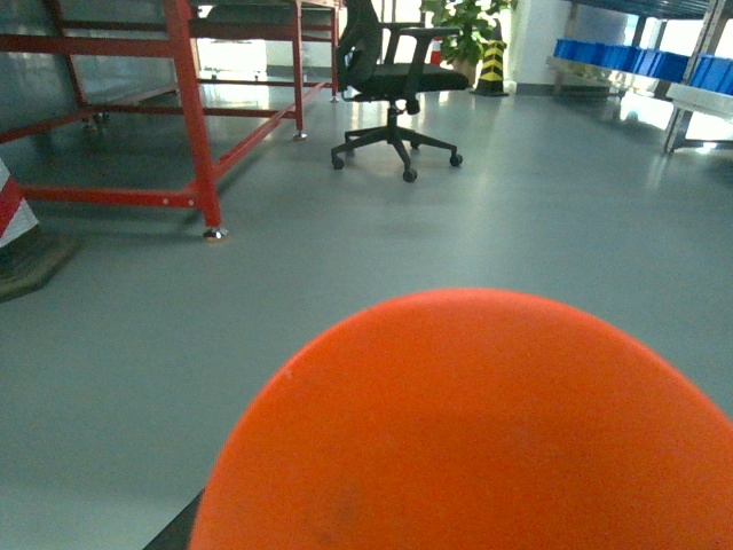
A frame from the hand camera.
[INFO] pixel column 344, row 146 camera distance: 7 ft
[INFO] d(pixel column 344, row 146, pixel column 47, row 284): 4 ft
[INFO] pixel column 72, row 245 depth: 5 ft
